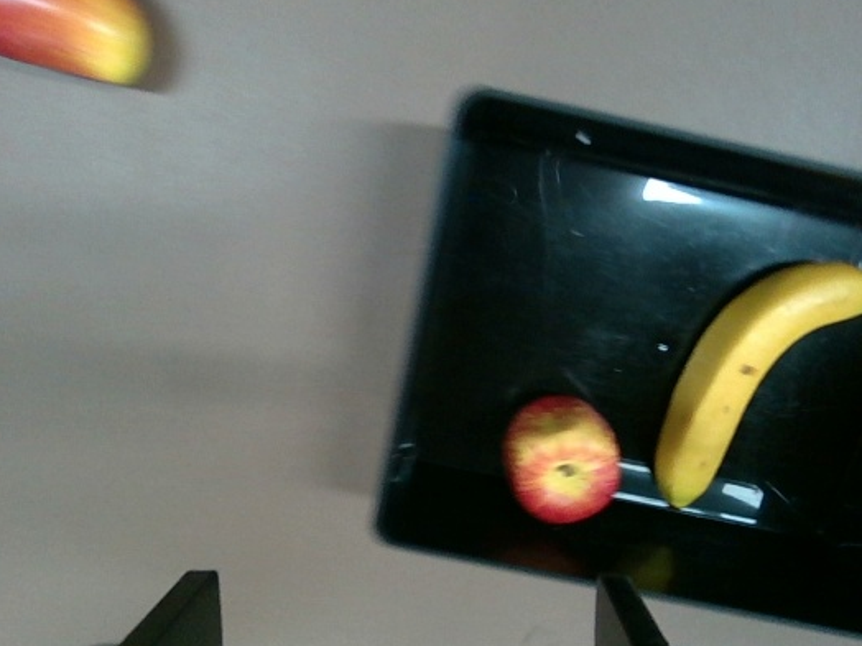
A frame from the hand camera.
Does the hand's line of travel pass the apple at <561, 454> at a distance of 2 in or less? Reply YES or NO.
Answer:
NO
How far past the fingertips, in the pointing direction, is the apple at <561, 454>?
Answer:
roughly 21 cm
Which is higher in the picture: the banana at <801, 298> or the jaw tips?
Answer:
the banana at <801, 298>
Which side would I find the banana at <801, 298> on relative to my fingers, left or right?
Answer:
right
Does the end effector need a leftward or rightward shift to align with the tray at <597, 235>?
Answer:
right
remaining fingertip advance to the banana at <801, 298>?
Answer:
roughly 21 cm
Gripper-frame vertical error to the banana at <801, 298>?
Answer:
up by 8 cm
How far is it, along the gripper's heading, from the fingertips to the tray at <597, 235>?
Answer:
roughly 25 cm
